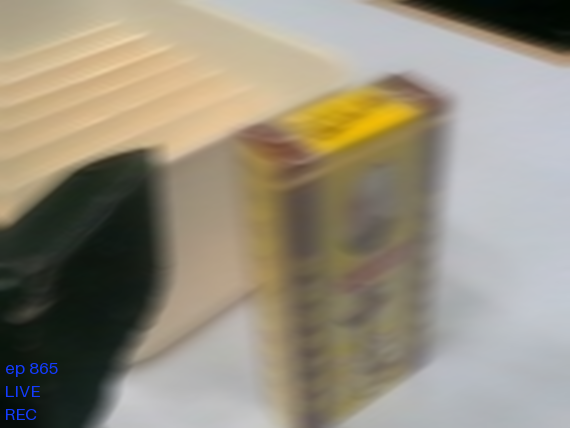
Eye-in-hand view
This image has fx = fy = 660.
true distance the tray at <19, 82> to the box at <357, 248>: 246 mm
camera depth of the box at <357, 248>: 199 mm
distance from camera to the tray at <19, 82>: 364 mm
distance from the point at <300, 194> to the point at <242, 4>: 467 mm
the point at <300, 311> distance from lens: 200 mm
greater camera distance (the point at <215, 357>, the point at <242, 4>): the point at <242, 4>
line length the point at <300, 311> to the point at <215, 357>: 89 mm
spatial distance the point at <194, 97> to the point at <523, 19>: 1828 mm
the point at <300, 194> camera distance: 174 mm
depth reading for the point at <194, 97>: 327 mm
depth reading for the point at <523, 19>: 1896 mm
